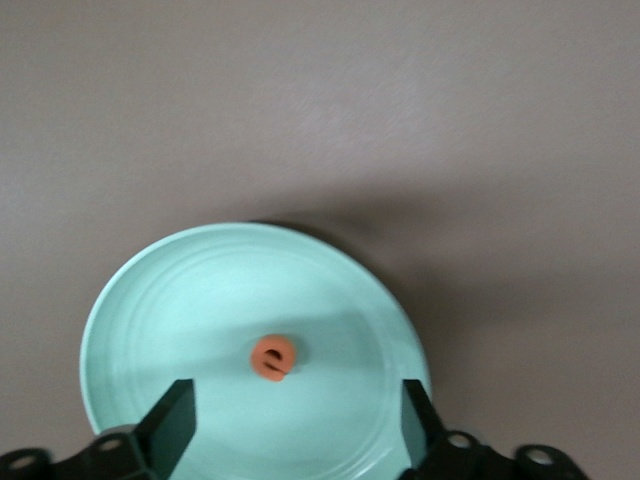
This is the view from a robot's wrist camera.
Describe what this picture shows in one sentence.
A small orange curled object sits on a round mint-green plate on a plain brownish-grey surface, with two black gripper fingers at the bottom of the view.
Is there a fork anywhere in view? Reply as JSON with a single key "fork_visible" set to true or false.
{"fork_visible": false}
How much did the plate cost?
The photo doesn't show what it cost.
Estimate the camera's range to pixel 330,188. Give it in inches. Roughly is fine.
8
